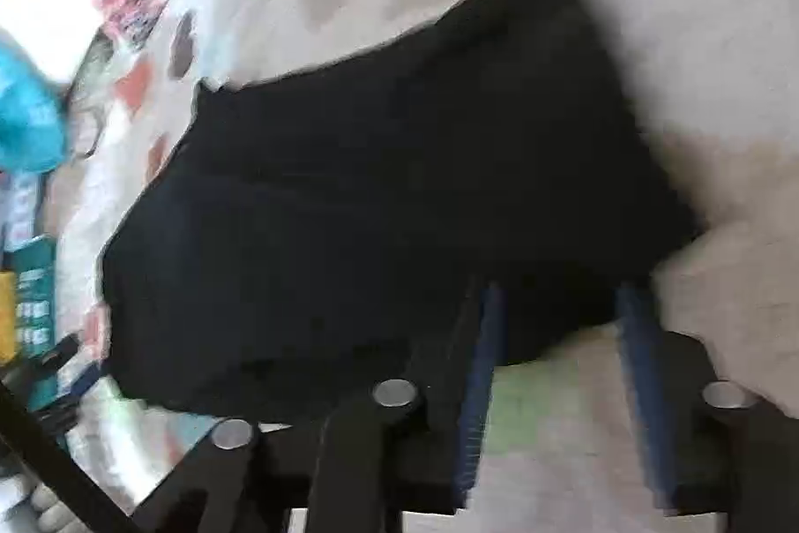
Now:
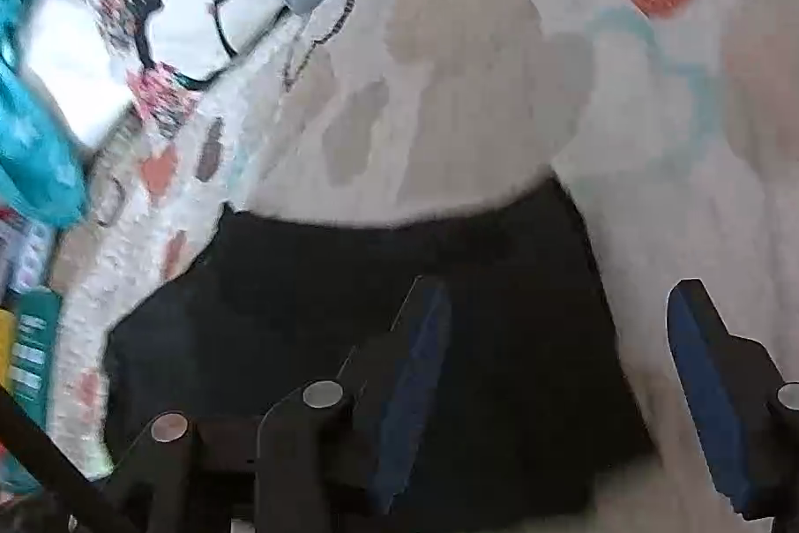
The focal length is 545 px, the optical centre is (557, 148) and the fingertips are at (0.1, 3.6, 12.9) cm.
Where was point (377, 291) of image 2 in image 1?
[368, 123]
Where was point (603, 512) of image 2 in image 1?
[668, 293]
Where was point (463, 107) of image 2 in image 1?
out of view
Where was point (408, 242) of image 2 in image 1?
[399, 60]
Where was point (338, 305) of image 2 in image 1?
[330, 145]
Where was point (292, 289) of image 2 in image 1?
[278, 142]
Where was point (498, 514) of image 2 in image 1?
[532, 334]
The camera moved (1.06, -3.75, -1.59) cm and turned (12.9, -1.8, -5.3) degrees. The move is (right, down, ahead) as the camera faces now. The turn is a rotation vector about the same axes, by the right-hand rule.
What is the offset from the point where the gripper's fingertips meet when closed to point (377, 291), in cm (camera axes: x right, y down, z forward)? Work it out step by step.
Match in image 1: (368, 123)
Lens distortion: too large to triangulate
Depth ≈ 23.7 cm
Right of the camera ≈ -8.3 cm
Down from the camera ≈ 6.6 cm
From the fingertips = (right, down, depth) − fingertips = (-8.3, 6.6, 23.7) − (0.1, 3.6, 12.9) = (-8.4, 3.0, 10.8) cm
Would the fingertips close on that exact spot? no
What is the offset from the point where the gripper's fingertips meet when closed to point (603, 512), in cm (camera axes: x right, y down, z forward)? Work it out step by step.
Match in image 1: (668, 293)
Lens distortion: too large to triangulate
Depth ≈ 14.1 cm
Right of the camera ≈ 1.4 cm
Down from the camera ≈ 11.2 cm
From the fingertips = (right, down, depth) − fingertips = (1.4, 11.2, 14.1) − (0.1, 3.6, 12.9) = (1.3, 7.6, 1.2) cm
Would the fingertips close on that exact spot? no
